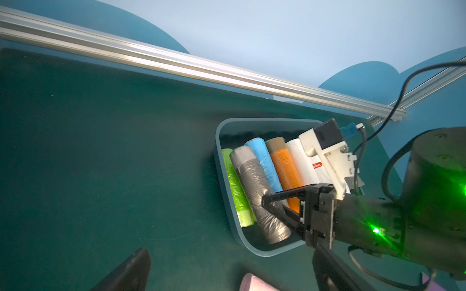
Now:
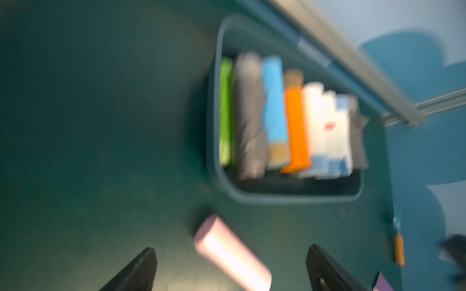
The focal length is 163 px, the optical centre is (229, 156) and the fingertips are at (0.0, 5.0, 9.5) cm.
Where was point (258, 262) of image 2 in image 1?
out of view
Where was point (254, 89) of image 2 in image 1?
[252, 168]
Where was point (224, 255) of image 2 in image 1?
out of view
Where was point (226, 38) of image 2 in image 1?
[220, 132]
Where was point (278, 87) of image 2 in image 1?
[266, 156]
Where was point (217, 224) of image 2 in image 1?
[253, 282]
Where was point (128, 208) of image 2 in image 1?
[184, 287]
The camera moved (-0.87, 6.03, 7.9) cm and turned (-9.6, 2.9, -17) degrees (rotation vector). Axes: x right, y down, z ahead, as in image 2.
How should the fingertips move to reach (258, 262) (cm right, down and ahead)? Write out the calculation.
In image 1: out of view, so can't triangulate
Estimated depth ≈ 23.9 cm
Right of the camera ≈ 4.2 cm
Down from the camera ≈ 14.5 cm
Offset = (right, down, depth) - fingertips = (4.2, 14.5, 23.9) - (0.0, 5.0, 9.5) = (4.2, 9.5, 14.4) cm
Between the fingers? no
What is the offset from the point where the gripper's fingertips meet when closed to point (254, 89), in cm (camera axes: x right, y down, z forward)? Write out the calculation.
In image 1: (252, 168)
Lens distortion: small, but non-square pixels can throw off triangulation
Estimated depth ≈ 21.9 cm
Right of the camera ≈ 3.3 cm
Down from the camera ≈ -8.5 cm
Offset = (right, down, depth) - fingertips = (3.3, -8.5, 21.9) - (0.0, 5.0, 9.5) = (3.3, -13.5, 12.4) cm
Between the fingers? no
